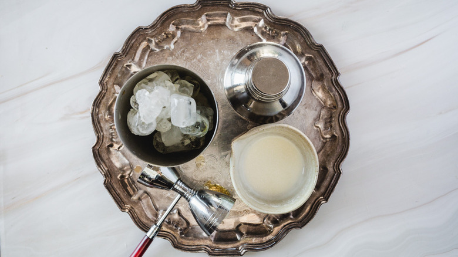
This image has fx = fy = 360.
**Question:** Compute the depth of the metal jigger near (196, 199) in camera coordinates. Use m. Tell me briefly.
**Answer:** 0.385 m.

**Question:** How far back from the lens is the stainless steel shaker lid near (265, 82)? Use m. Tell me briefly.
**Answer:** Approximately 0.344 m.

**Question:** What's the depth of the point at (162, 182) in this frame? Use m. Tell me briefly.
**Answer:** About 0.392 m.

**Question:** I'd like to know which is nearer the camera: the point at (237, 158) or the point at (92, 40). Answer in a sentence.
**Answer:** The point at (237, 158) is in front.

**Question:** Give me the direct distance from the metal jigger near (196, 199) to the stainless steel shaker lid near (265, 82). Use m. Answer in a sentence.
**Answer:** I get 0.145 m.

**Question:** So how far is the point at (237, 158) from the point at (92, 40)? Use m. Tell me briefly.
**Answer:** Roughly 0.234 m in a straight line.

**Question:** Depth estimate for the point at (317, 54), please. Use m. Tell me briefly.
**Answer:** Roughly 0.412 m.

